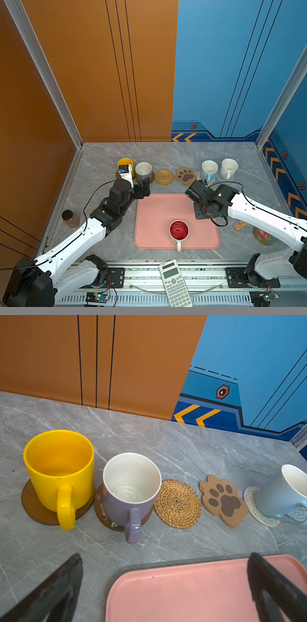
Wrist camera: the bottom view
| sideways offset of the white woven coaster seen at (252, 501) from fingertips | right: 22 centimetres |
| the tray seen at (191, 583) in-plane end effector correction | right: 4 centimetres, then down: 20 centimetres |
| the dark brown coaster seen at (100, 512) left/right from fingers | left: 11 centimetres |
